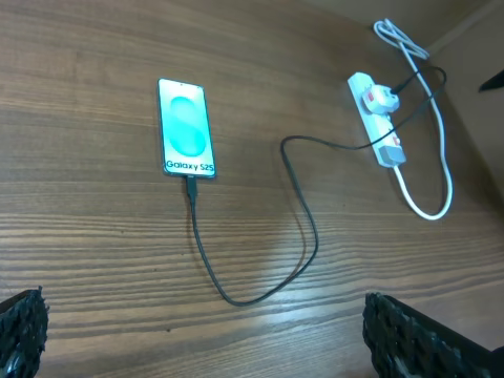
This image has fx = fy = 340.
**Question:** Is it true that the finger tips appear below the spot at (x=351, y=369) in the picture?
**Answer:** no

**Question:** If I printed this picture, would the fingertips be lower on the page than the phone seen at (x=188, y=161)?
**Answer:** yes

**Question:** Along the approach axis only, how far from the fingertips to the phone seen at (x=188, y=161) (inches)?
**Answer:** 13.0 inches

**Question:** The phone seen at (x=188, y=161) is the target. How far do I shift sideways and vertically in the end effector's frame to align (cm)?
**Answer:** 2.9 centimetres left and 8.4 centimetres down

